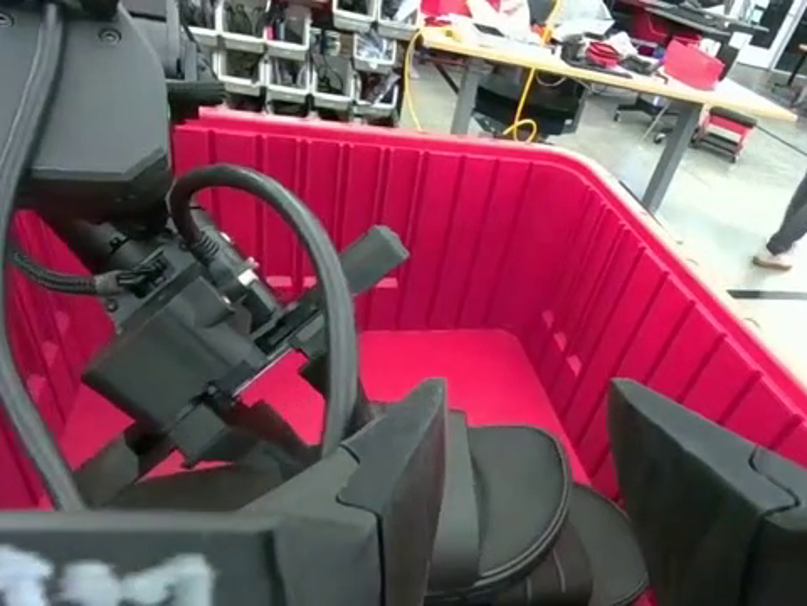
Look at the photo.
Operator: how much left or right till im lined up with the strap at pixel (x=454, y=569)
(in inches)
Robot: Left: 0.8 in.
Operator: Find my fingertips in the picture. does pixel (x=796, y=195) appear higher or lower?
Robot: Higher.
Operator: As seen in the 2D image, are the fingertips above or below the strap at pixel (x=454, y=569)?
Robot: Above.
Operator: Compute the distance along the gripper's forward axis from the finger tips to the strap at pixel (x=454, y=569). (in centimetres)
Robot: 11.6 cm.
